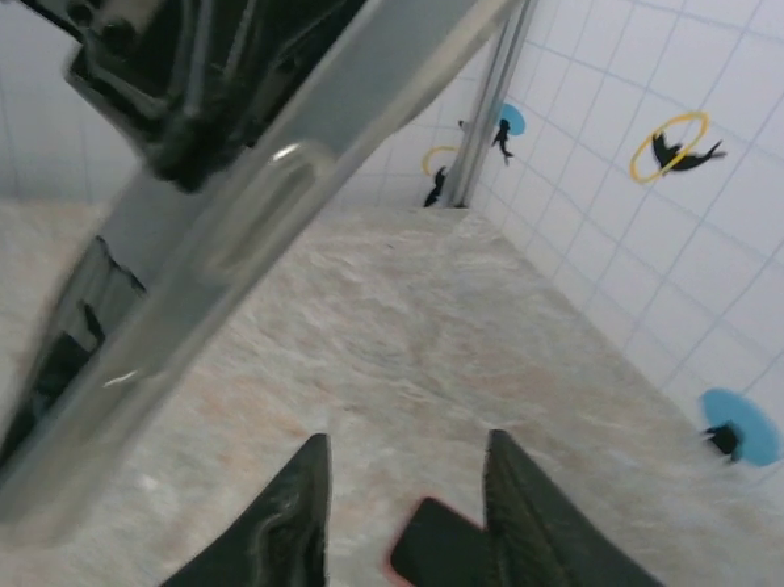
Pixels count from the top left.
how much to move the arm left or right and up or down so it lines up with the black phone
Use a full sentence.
The end effector points straight at the black phone after shifting 1.0 inches to the right and 10.6 inches down.

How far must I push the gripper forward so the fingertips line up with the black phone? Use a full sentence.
The fingertips would draw even with the black phone after a forward move of 6.9 inches.

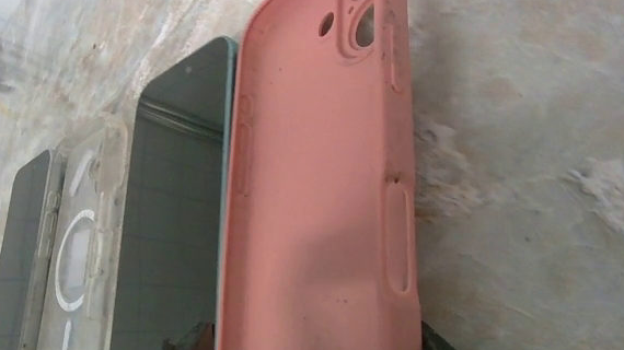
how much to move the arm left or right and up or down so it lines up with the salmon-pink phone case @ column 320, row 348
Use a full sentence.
The end effector points straight at the salmon-pink phone case after shifting 0.1 inches to the right and 0.4 inches down.

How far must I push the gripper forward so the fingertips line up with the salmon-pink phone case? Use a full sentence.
The fingertips would draw even with the salmon-pink phone case after a forward move of 0.3 inches.

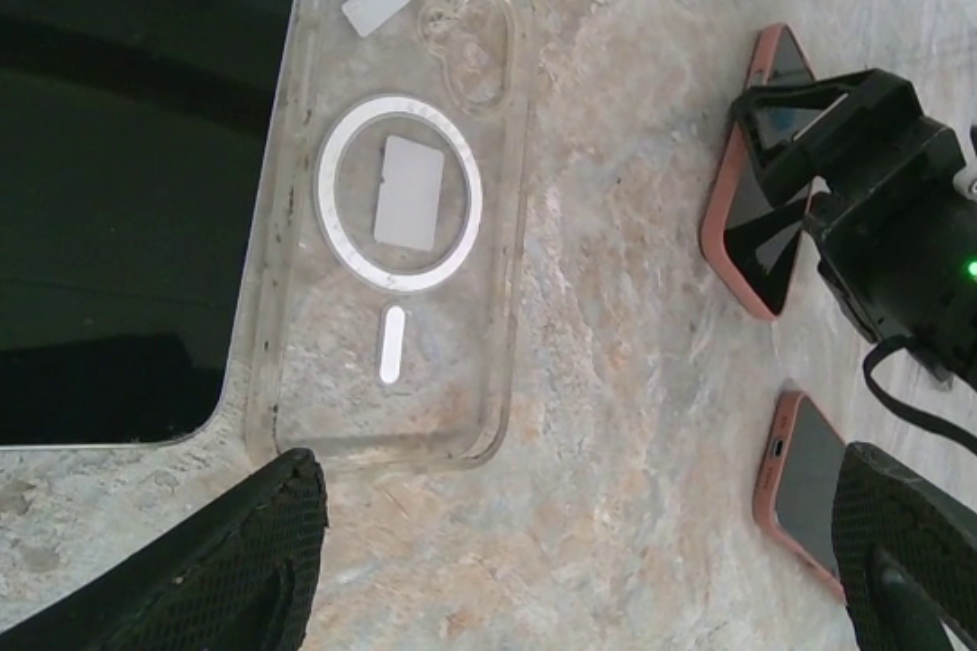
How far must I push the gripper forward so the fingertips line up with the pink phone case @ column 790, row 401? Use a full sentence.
The fingertips would draw even with the pink phone case @ column 790, row 401 after a forward move of 8.5 inches.

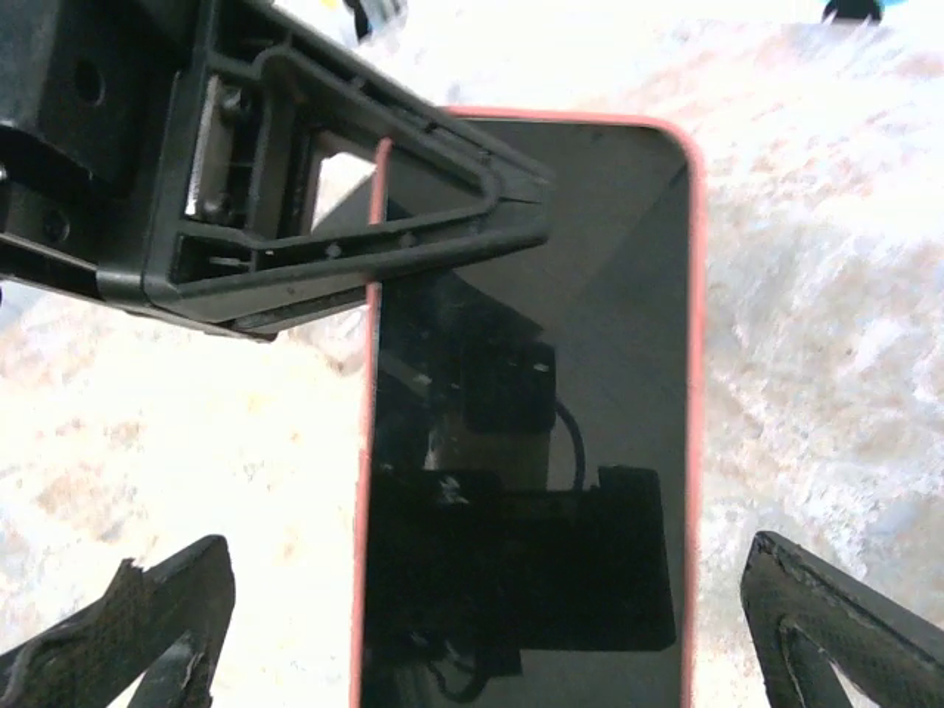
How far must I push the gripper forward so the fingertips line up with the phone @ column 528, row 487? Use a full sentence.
The fingertips would draw even with the phone after a forward move of 1.1 inches.

